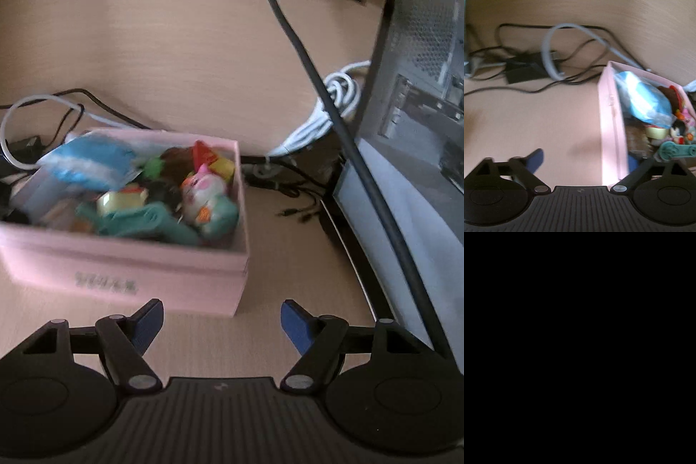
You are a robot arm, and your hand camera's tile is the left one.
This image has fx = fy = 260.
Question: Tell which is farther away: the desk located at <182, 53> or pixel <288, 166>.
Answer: Pixel <288, 166>

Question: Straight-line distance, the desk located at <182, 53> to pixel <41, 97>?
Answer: About 203 millimeters

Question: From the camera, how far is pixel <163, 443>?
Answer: About 34 millimeters

